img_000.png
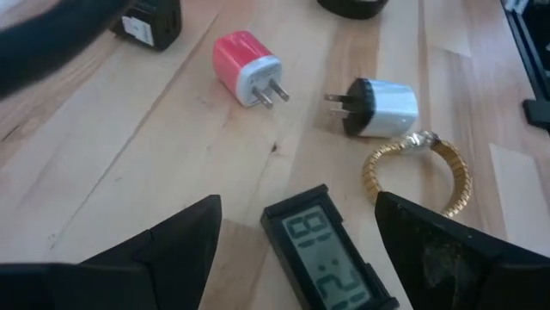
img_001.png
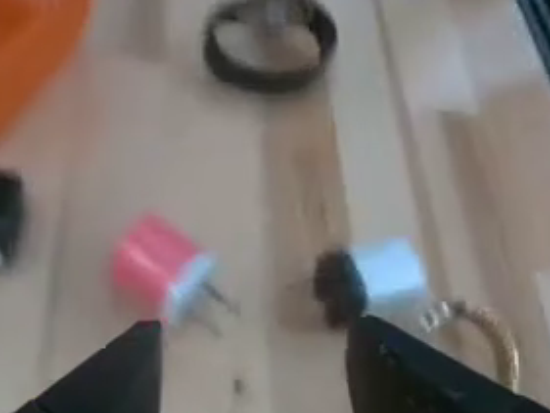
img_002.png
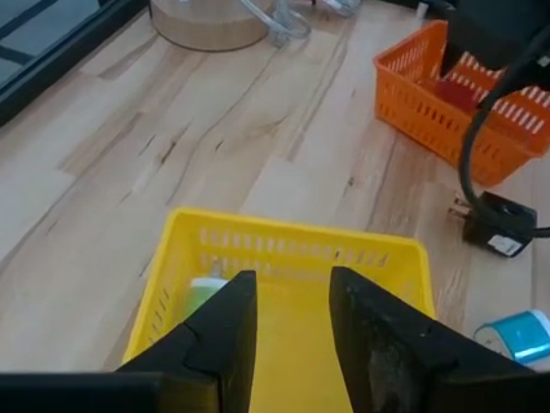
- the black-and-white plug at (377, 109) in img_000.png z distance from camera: 6 in.
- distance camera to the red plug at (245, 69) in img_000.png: 6 in.
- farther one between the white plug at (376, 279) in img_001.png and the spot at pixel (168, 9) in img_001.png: The spot at pixel (168, 9) in img_001.png.
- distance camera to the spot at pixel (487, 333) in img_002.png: 10 in.
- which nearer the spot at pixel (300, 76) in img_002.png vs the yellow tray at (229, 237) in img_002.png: The yellow tray at (229, 237) in img_002.png.
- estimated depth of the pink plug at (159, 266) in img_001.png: 9 in.
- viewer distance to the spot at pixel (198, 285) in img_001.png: 9 in.
